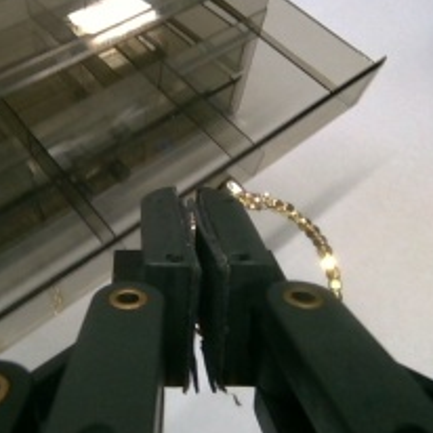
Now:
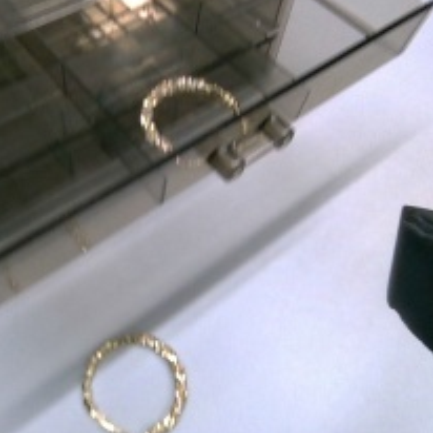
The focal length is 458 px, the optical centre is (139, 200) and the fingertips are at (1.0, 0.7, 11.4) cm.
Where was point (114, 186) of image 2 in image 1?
[87, 255]
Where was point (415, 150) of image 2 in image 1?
[374, 186]
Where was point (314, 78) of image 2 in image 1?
[270, 142]
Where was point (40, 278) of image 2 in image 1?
[22, 337]
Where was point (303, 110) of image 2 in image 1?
[261, 166]
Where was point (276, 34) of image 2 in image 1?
[240, 77]
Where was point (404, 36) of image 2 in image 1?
[358, 91]
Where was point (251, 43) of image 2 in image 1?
[208, 91]
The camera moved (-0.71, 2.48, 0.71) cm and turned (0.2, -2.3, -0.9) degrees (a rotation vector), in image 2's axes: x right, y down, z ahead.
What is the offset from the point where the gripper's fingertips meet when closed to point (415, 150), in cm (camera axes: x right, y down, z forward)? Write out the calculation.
In image 1: (374, 186)
Lens distortion: small
Corrected for the turn = (374, 186) rotated by (-0.2, 2.3, 0.9) degrees = (398, 191)
Parallax in y = 191 - 150 = 41 px
Pixels from centre = 191 - 200 = -9 px
Depth = (focal length * move down - pixels from centre * move ahead) / parallax = (458 * 2.48 - (-9) * 0.71) / 41 = (1135.84 - (-6.39)) / 41 = 1142.23 / 41 = 27.9 cm
Right of the camera = (x - centre x) * depth / focal length = (415 - 139) * 27.9 / 458 = 16.8 cm
Down from the camera = (y - centre y) * depth / focal length = (150 - 200) * 27.9 / 458 = -3.0 cm
From the fingertips = (right, down, depth) - fingertips = (16.8, -3.0, 27.9) - (1.0, 0.7, 11.4) = (15.8, -3.7, 16.5) cm
Would the fingertips close on that exact spot? no
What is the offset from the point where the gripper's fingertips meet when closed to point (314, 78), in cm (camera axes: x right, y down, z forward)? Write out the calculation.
In image 1: (270, 142)
Lens distortion: small
Corrected for the turn = (270, 142) rotated by (-0.2, 2.3, 0.9) degrees = (291, 145)
Parallax in y = 145 - 78 = 67 px
Pixels from centre = 145 - 200 = -55 px
Depth = (focal length * move down - pixels from centre * move ahead) / parallax = (458 * 2.48 - (-55) * 0.71) / 67 = (1135.84 - (-39.05)) / 67 = 1174.89 / 67 = 17.5 cm
Right of the camera = (x - centre x) * depth / focal length = (314 - 139) * 17.5 / 458 = 6.7 cm
Down from the camera = (y - centre y) * depth / focal length = (78 - 200) * 17.5 / 458 = -4.7 cm
From the fingertips = (right, down, depth) - fingertips = (6.7, -4.7, 17.5) - (1.0, 0.7, 11.4) = (5.7, -5.4, 6.1) cm
Would the fingertips close on that exact spot? no
